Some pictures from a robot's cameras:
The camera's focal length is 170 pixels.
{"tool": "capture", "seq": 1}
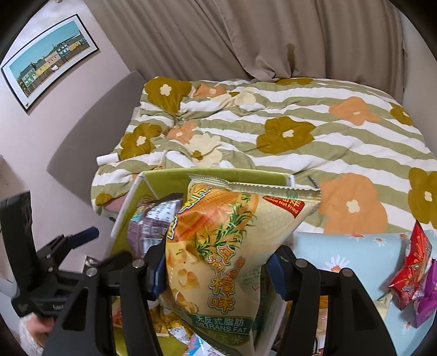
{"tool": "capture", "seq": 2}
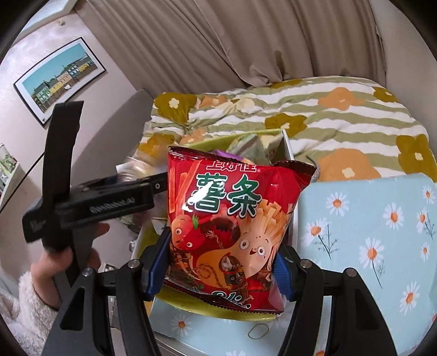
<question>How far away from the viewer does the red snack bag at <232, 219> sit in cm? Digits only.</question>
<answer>9.2</answer>
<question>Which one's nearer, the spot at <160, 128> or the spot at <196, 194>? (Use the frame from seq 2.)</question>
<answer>spot at <196, 194></answer>
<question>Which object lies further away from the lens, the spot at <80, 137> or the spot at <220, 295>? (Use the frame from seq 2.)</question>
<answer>spot at <80, 137></answer>
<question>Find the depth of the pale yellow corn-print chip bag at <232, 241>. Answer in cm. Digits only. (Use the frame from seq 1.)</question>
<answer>8.3</answer>
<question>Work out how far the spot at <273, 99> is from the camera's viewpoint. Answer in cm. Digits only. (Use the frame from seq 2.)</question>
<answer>88.9</answer>
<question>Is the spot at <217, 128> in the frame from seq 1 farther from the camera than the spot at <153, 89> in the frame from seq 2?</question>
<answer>No</answer>
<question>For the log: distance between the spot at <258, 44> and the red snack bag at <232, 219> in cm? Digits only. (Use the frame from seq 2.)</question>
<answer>127.7</answer>
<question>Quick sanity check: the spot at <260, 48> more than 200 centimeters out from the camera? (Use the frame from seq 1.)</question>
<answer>No</answer>
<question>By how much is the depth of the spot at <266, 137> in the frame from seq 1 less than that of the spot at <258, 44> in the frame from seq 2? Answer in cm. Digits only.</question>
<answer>17.5</answer>
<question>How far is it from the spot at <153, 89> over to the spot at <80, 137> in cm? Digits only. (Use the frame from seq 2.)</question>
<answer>81.9</answer>
